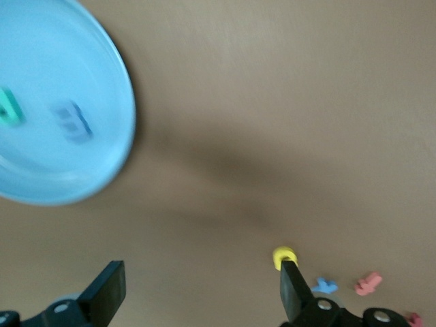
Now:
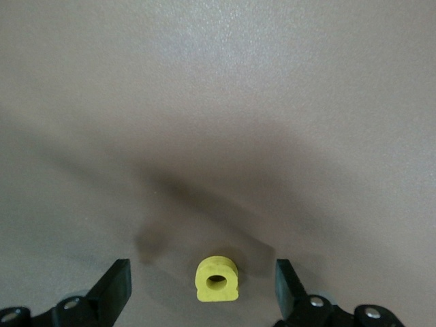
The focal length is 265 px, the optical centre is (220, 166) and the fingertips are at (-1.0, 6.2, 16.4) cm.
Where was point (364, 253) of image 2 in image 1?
[364, 232]
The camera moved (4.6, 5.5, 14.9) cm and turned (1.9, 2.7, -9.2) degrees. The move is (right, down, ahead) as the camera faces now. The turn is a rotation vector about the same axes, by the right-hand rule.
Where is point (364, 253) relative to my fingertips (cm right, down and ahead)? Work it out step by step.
Same point in image 1: (364, 232)
Lens distortion: small, but the parallax is too slight for a reliable depth
Depth by eye ≈ 15.4 cm
Right of the camera = (x − centre x) × depth / focal length = (364 − 220) × 15.4 / 265 = 8.4 cm
Down from the camera = (y − centre y) × depth / focal length = (253 − 166) × 15.4 / 265 = 5.1 cm
From the fingertips = (right, down, depth) − fingertips = (8.4, 5.1, 15.4) − (-1.0, 6.2, 16.4) = (9.4, -1.1, -1.0) cm
Is that point where the fingertips would close? no
